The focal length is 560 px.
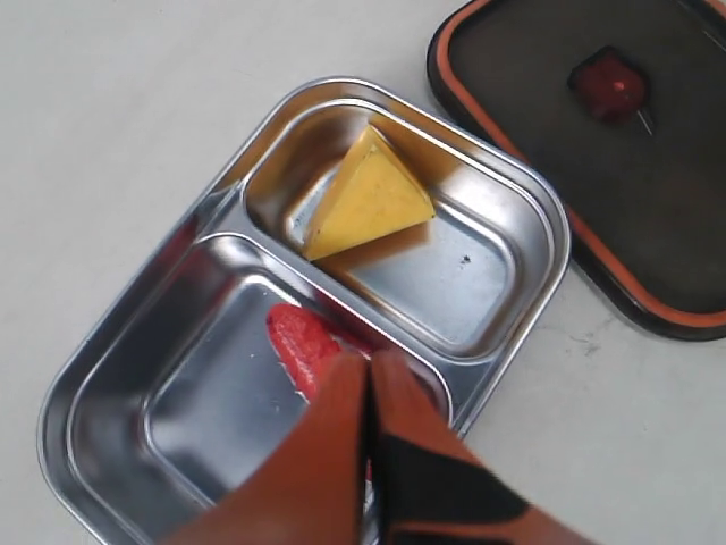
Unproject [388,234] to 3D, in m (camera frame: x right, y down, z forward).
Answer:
(0.015, -0.007, 0.295)

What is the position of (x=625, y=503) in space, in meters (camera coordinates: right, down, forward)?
(0.115, 0.112, 0.246)

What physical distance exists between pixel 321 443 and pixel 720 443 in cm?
24.0

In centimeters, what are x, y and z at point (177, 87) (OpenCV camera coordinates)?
(-11.1, -9.7, 34.1)

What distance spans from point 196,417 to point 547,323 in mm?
180

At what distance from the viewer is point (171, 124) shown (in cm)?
33.4

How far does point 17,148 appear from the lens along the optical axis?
343 mm

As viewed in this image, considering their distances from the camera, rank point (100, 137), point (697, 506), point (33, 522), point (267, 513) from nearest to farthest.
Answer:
point (267, 513), point (697, 506), point (33, 522), point (100, 137)

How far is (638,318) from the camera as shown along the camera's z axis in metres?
0.265

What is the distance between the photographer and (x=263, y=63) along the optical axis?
1.114ft

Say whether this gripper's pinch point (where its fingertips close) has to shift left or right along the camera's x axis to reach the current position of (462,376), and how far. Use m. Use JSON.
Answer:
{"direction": "right", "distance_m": 0.039}

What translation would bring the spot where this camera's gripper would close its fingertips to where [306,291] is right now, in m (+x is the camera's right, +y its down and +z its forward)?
(-0.027, -0.011, 0.143)

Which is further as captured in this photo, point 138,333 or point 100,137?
point 100,137

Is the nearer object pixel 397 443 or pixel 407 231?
pixel 397 443

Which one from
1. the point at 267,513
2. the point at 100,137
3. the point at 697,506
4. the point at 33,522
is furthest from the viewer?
the point at 100,137

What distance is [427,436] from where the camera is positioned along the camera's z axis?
3.26 inches

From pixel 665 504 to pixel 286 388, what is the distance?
0.583ft

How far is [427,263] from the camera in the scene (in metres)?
0.289

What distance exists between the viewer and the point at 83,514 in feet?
0.685

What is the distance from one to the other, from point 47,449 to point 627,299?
25.6 cm

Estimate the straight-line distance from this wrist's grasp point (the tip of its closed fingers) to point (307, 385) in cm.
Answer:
14.8

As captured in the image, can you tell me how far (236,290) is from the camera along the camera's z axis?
0.297 m

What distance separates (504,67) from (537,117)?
36mm

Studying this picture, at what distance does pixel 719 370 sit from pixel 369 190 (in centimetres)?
18.0

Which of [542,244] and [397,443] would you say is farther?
[542,244]

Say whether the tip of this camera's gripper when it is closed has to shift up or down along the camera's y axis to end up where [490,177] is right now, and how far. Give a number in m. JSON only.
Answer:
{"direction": "up", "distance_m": 0.063}

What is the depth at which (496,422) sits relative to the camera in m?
0.264
